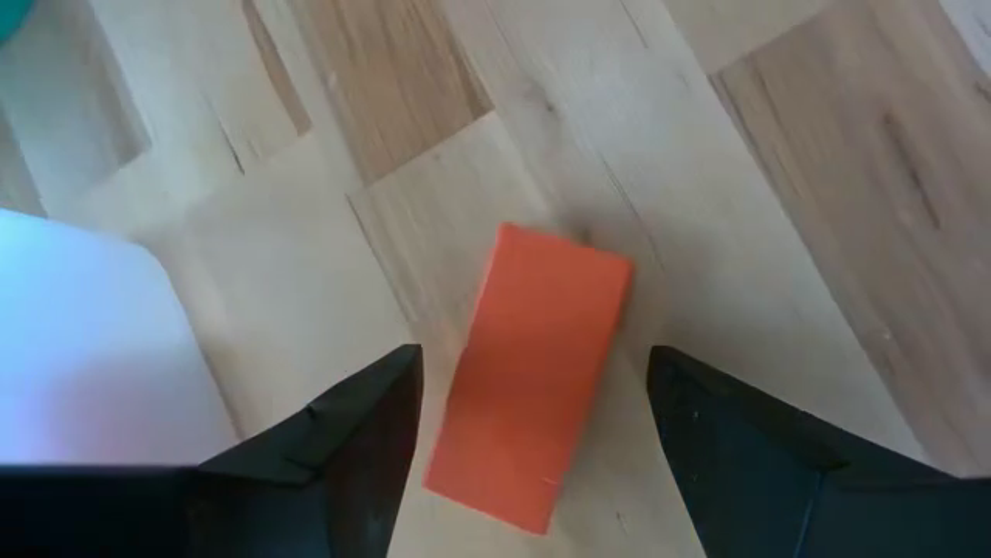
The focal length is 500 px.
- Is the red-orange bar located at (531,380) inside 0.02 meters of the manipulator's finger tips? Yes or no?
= Yes.
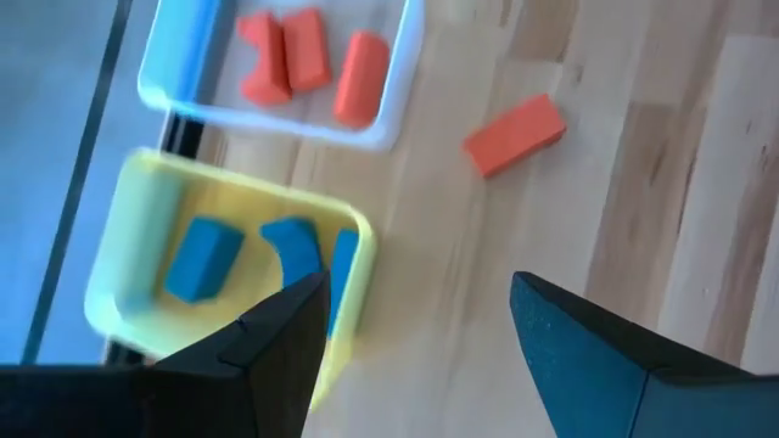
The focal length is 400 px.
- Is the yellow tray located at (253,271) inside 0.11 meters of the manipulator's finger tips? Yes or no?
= No.
